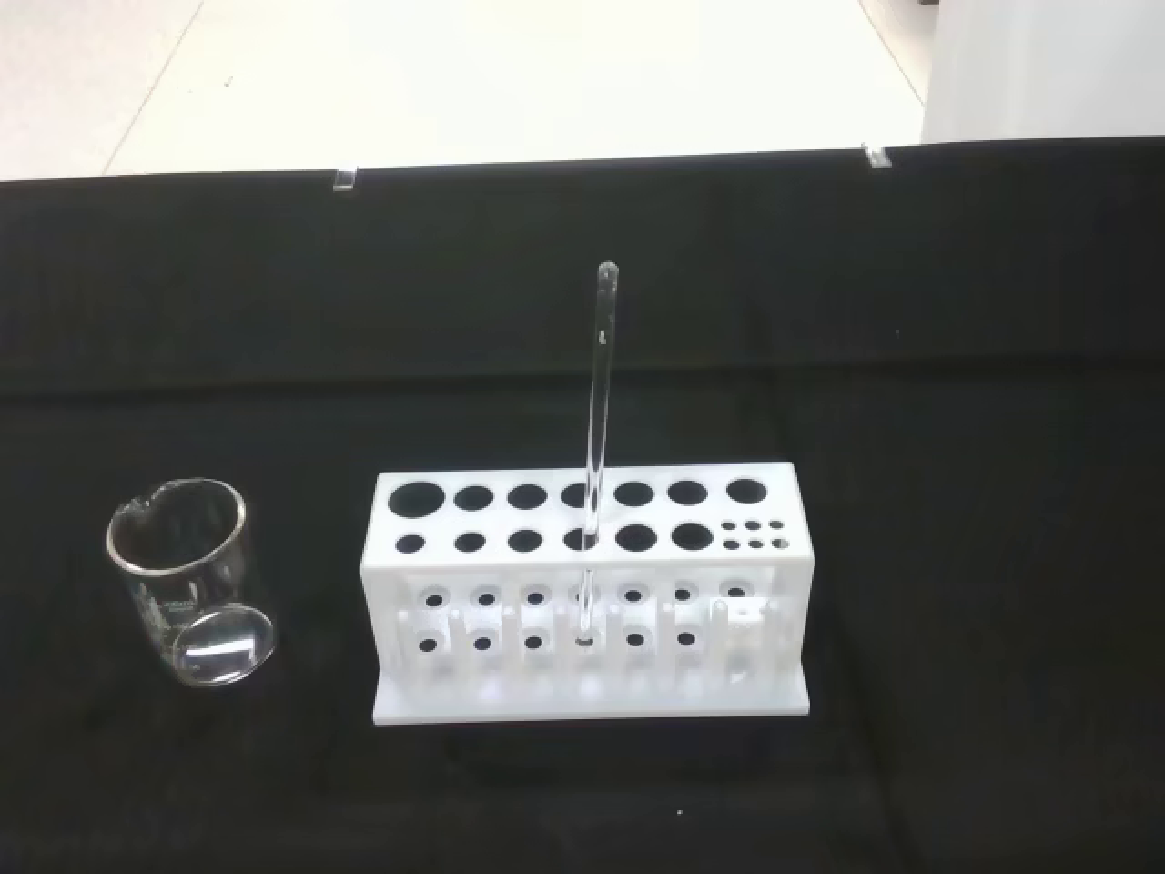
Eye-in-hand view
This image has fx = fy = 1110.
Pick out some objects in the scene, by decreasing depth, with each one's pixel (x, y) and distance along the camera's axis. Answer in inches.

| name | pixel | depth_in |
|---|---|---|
| glass beaker | [181, 548] | 23.8 |
| white test tube rack | [485, 601] | 22.7 |
| glass stirring rod | [607, 274] | 18.4 |

